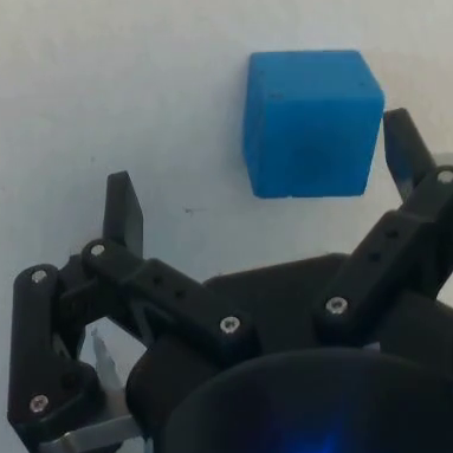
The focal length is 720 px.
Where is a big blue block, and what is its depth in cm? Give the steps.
Pixel: (312, 123)
Edge pixels: (313, 51), (313, 196)
Apparent size = 196 - 51 = 145 px
True size: about 6.3 cm
Distance = focal length * true size / apparent size = 720 * 6.3 / 145 = 31.3 cm
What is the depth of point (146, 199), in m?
0.37
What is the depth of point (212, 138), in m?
0.35
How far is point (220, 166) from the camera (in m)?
0.36
